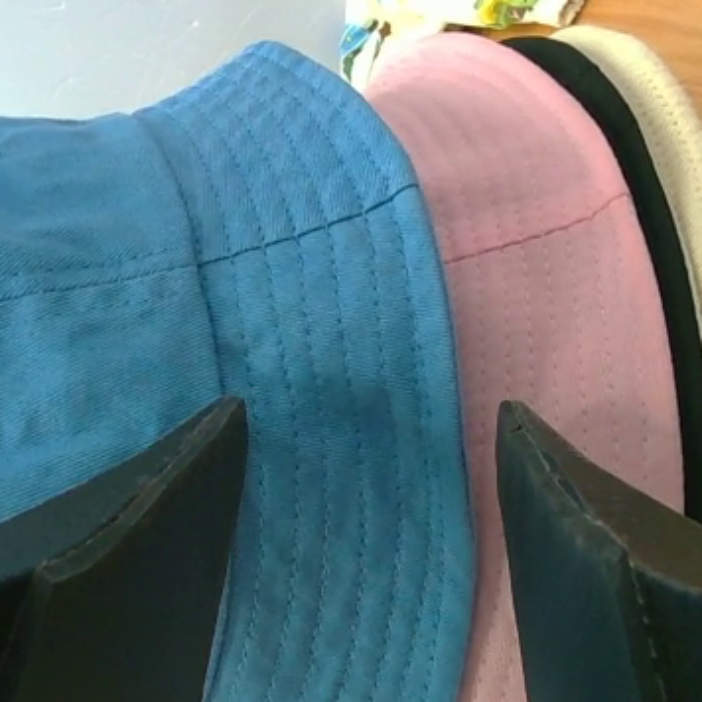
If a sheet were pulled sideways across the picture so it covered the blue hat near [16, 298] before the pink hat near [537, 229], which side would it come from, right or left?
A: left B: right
A: left
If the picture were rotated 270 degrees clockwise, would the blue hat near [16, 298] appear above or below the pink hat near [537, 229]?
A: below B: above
A: below
